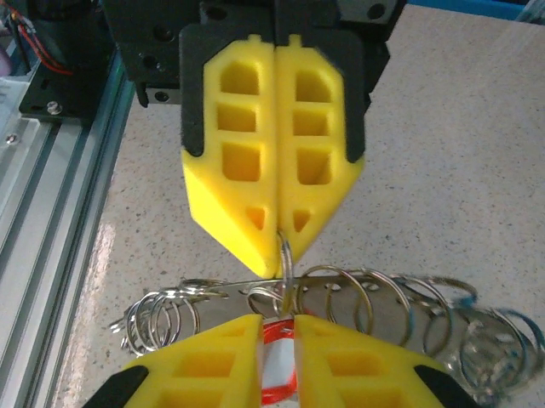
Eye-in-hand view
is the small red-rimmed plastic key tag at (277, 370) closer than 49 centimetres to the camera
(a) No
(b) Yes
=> (b) Yes
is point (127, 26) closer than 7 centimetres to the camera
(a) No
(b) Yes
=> (a) No
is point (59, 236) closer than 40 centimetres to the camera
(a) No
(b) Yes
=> (b) Yes
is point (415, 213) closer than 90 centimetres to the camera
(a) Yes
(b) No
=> (a) Yes
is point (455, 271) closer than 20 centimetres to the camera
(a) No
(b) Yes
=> (a) No
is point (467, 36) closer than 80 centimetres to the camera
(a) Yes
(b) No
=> (a) Yes
